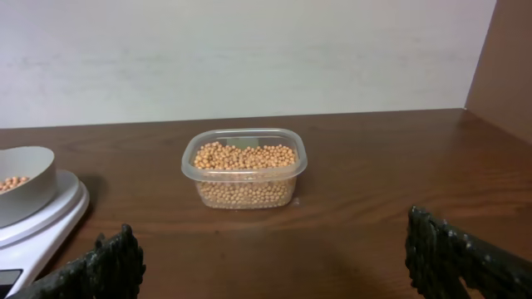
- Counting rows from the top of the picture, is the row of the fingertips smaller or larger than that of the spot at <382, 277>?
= smaller
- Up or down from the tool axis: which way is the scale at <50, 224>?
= down
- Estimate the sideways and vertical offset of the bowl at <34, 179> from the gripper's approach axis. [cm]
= 25.6 left / 8.4 down
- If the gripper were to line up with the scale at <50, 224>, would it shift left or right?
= left
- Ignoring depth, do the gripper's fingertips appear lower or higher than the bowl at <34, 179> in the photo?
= lower
